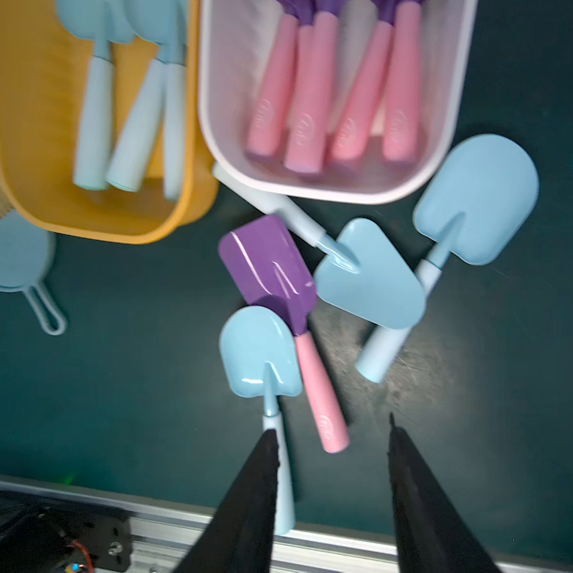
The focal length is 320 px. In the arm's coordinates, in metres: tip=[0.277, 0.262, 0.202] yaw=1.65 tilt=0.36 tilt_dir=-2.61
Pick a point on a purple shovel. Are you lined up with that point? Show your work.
Purple shovel: at (259, 253)
Spot straight below the gripper: (363, 309)
Offset right in the picture ≈ -0.089 m
Offset up in the picture ≈ 0.041 m
Picture right, in the arm's axes = (cos(yaw), sin(yaw)) = (cos(1.65), sin(1.65)) = (-0.079, 0.997)
Picture up, in the arm's axes = (-sin(yaw), cos(yaw)) = (-0.997, -0.079)
Move = offset right * picture right + offset up * picture up = -0.089 * (-0.079, 0.997) + 0.041 * (-0.997, -0.079) = (-0.034, -0.092) m
Goal = tip + move = (0.277, 0.262) + (-0.034, -0.092) = (0.243, 0.170) m
Distance to move = sqrt((-0.034)^2 + (-0.092)^2) = 0.098 m
Lined up (within 0.02 m)? 0.098 >= 0.02, so no
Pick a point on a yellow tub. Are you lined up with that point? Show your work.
Yellow tub: at (36, 60)
Spot straight below the gripper: (363, 309)
Offset right in the picture ≈ -0.265 m
Offset up in the picture ≈ 0.185 m
Picture right, in the arm's axes = (cos(yaw), sin(yaw)) = (cos(1.65), sin(1.65)) = (-0.079, 0.997)
Picture up, in the arm's axes = (-sin(yaw), cos(yaw)) = (-0.997, -0.079)
Move = offset right * picture right + offset up * picture up = -0.265 * (-0.079, 0.997) + 0.185 * (-0.997, -0.079) = (-0.164, -0.279) m
Goal = tip + move = (0.277, 0.262) + (-0.164, -0.279) = (0.113, -0.017) m
Distance to move = sqrt((-0.164)^2 + (-0.279)^2) = 0.324 m
Lined up (within 0.02 m)? 0.324 >= 0.02, so no
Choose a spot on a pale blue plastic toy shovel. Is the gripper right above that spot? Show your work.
Pale blue plastic toy shovel: at (475, 206)
Spot straight below the gripper: (363, 309)
Offset right in the picture ≈ 0.084 m
Offset up in the picture ≈ 0.078 m
Picture right, in the arm's axes = (cos(yaw), sin(yaw)) = (cos(1.65), sin(1.65)) = (-0.079, 0.997)
Picture up, in the arm's axes = (-sin(yaw), cos(yaw)) = (-0.997, -0.079)
Move = offset right * picture right + offset up * picture up = 0.084 * (-0.079, 0.997) + 0.078 * (-0.997, -0.079) = (-0.084, 0.078) m
Goal = tip + move = (0.277, 0.262) + (-0.084, 0.078) = (0.193, 0.340) m
Distance to move = sqrt((-0.084)^2 + 0.078^2) = 0.115 m
Lined up (within 0.02 m)? 0.115 >= 0.02, so no
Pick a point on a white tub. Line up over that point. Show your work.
White tub: at (239, 22)
Spot straight below the gripper: (363, 309)
Offset right in the picture ≈ -0.091 m
Offset up in the picture ≈ 0.197 m
Picture right, in the arm's axes = (cos(yaw), sin(yaw)) = (cos(1.65), sin(1.65)) = (-0.079, 0.997)
Picture up, in the arm's axes = (-sin(yaw), cos(yaw)) = (-0.997, -0.079)
Move = offset right * picture right + offset up * picture up = -0.091 * (-0.079, 0.997) + 0.197 * (-0.997, -0.079) = (-0.189, -0.106) m
Goal = tip + move = (0.277, 0.262) + (-0.189, -0.106) = (0.088, 0.156) m
Distance to move = sqrt((-0.189)^2 + (-0.106)^2) = 0.217 m
Lined up to begin with (within 0.02 m)? 0.217 >= 0.02, so no
